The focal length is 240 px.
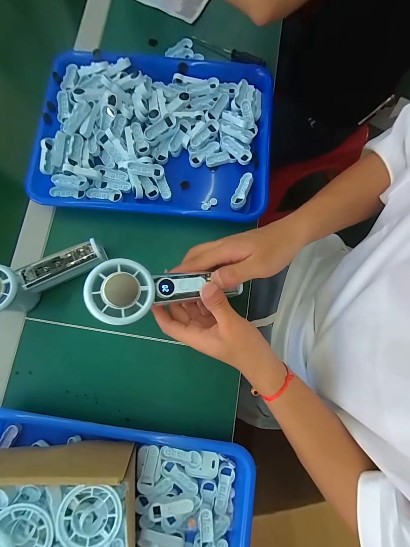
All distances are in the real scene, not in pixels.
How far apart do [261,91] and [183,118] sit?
131 millimetres

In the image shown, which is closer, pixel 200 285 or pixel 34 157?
pixel 200 285

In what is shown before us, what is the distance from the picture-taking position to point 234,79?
0.368m

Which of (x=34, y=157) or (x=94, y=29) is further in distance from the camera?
(x=94, y=29)

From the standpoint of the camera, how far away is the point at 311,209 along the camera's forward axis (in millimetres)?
267

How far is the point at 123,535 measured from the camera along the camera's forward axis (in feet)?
0.748

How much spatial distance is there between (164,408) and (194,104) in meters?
0.445

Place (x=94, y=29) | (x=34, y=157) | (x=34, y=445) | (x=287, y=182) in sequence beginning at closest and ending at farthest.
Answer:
(x=34, y=445) < (x=34, y=157) < (x=94, y=29) < (x=287, y=182)

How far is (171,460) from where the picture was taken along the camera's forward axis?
0.950 feet

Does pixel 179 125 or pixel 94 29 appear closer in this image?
pixel 179 125

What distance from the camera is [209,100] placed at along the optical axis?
1.224 feet

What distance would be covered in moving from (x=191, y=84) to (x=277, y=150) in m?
0.364

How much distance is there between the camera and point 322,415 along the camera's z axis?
254 mm

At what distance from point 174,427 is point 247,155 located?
0.387 meters

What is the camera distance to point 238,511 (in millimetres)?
278

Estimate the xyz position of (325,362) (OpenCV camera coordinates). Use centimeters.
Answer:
(14.0, 10.4, 28.1)

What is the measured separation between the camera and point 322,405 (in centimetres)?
25.9

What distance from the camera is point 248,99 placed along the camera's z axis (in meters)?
0.358

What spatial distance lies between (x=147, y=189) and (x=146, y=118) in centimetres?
10.6

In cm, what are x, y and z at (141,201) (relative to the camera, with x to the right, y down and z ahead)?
(-9.2, -10.4, 35.1)

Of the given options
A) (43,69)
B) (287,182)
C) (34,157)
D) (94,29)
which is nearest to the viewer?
(34,157)

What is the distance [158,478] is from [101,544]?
0.080 metres

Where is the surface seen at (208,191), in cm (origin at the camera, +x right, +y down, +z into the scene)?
(0.4, -12.1, 35.8)
